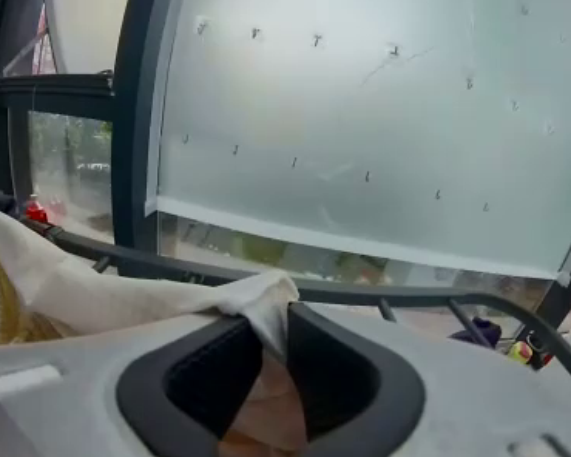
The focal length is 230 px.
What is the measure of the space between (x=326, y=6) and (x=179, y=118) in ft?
1.552

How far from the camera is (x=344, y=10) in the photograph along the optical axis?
1.299 feet

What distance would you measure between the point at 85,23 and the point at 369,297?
1295mm

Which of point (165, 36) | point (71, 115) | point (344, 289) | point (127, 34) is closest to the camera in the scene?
point (344, 289)

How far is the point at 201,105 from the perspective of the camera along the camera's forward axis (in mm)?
527

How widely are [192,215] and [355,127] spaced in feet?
1.699

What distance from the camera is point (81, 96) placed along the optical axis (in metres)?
0.461

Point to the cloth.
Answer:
[96, 280]

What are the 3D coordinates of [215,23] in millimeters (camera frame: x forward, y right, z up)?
(432, -175, 506)

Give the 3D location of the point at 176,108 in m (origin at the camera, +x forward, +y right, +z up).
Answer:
(0.536, -0.295, 0.316)

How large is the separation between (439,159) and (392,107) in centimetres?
18.7

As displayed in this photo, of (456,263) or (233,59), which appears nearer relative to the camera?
(233,59)

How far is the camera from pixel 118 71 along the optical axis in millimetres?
408

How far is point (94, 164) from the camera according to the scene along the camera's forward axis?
678mm

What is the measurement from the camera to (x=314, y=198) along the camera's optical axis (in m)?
0.607

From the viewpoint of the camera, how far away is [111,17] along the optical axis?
20.16 inches

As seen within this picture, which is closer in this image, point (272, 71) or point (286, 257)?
point (272, 71)

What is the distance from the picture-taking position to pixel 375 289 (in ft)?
0.957
